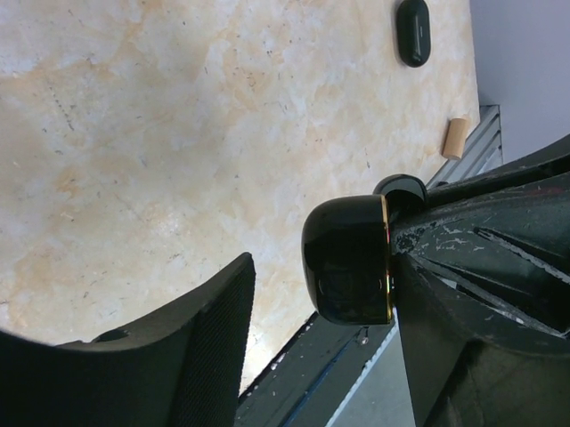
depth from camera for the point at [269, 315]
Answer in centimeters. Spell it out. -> Thirty-two centimetres.
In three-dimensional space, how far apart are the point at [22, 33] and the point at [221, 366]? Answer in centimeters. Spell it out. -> Eighteen centimetres.
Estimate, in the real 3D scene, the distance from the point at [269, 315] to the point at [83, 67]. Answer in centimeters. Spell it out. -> Twenty-two centimetres.
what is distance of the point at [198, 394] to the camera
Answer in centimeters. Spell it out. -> Eight centimetres.
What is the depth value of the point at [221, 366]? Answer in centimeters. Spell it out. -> Ten centimetres.
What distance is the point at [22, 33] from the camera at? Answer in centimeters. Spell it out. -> Nineteen centimetres.
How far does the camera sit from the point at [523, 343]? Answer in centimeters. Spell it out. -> Six centimetres.
